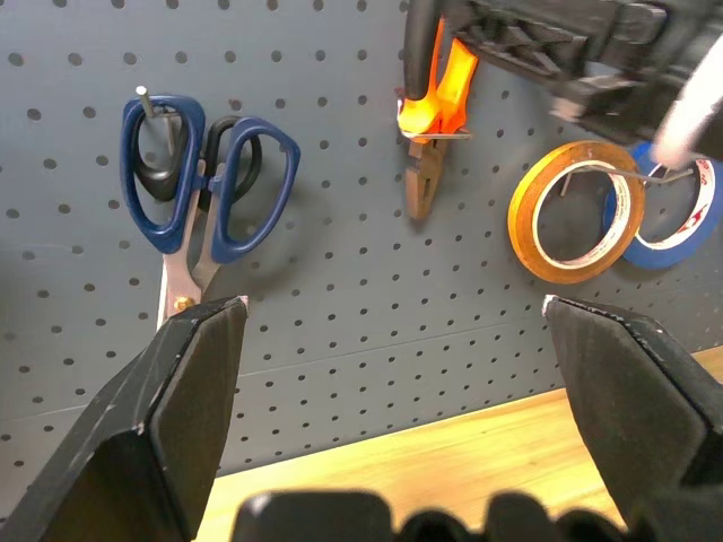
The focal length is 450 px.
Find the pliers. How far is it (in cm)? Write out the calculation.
Pixel: (430, 110)
Edges: (397, 106), (466, 113)
Apparent span = √((466 − 397)² + (113 − 106)²) = 69 px
Physical span ≈ 4.1 cm
Depth = focal length × physical span ÷ apparent span = 450 × 4.1 ÷ 69 = 26.7 cm
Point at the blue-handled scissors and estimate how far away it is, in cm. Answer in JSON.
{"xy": [184, 285], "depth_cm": 26.9}
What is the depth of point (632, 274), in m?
0.42
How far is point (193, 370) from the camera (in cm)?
7.3
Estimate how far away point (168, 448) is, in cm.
6.4
